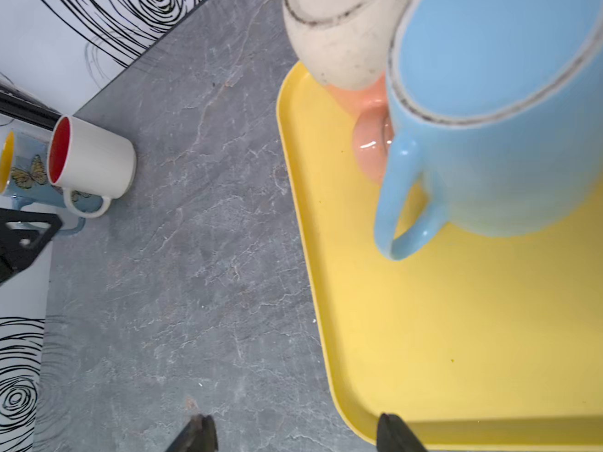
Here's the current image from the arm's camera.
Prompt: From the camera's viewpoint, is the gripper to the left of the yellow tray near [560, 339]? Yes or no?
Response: yes

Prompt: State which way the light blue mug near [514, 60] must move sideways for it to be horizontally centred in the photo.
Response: left

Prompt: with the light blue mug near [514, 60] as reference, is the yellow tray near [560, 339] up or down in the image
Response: down

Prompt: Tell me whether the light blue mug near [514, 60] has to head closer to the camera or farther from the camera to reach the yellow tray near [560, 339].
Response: farther

